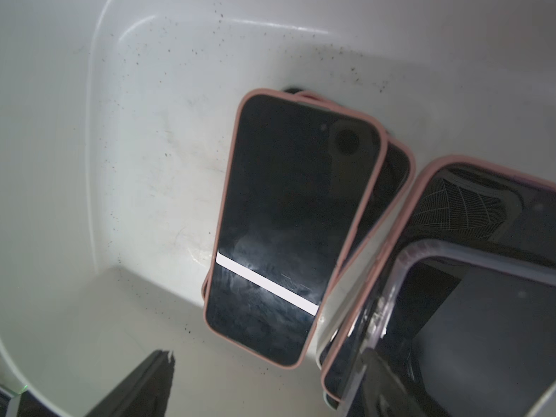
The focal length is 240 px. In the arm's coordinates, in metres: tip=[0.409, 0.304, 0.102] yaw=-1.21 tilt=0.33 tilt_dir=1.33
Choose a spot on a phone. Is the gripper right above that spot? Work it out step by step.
Phone: pixel (307, 148)
Spot straight below the gripper: (291, 288)
Gap right in the image ~ 0.006 m
Gap up in the image ~ 0.073 m
Image right, in the arm's axes = (cos(yaw), sin(yaw)) = (cos(-1.21), sin(-1.21)) = (0.353, -0.936)
Image up, in the arm's axes = (-sin(yaw), cos(yaw)) = (0.936, 0.353)
Move = gap right * image right + gap up * image up = 0.006 * (0.353, -0.936) + 0.073 * (0.936, 0.353) = (0.070, 0.020) m
Goal = tip + move = (0.409, 0.304) + (0.070, 0.020) = (0.479, 0.324) m
Distance to move = sqrt(0.070**2 + 0.020**2) = 0.073 m
Lined up (within 0.02 m)? 0.073 >= 0.02, so no
